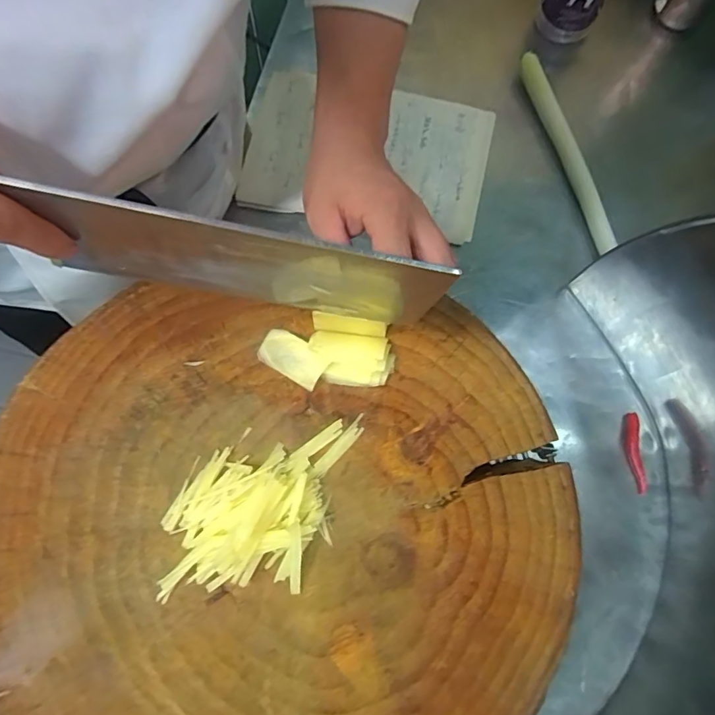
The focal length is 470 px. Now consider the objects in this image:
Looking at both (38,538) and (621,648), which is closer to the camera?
(38,538)

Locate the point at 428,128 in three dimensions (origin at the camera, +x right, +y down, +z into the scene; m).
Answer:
(0.078, -0.249, 0.547)

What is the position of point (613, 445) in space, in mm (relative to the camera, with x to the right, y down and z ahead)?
(254, 89, 460)

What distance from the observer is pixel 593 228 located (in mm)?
521

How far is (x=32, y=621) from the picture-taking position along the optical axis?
289 mm

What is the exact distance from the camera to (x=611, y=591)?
1.351 feet

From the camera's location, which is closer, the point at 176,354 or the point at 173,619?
the point at 173,619

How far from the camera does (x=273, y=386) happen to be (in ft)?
1.130

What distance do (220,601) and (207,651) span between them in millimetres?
30

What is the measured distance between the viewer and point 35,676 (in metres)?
0.279

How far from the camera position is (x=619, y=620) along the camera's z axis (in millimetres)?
407

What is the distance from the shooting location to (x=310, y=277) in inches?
10.64

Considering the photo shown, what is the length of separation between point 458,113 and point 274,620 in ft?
1.763

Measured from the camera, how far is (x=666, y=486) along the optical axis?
444 millimetres

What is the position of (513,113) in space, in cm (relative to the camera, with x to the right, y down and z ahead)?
(18.6, -28.6, 59.0)

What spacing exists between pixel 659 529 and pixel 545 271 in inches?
11.05

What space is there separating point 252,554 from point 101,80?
27.4 centimetres

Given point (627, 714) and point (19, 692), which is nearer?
point (19, 692)

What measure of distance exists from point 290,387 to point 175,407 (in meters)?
0.084

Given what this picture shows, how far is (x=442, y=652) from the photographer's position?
11.46 inches

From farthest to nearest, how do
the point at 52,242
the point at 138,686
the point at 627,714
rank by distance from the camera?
1. the point at 627,714
2. the point at 138,686
3. the point at 52,242

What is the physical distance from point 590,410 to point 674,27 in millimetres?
493

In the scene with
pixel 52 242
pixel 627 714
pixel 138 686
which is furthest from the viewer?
pixel 627 714
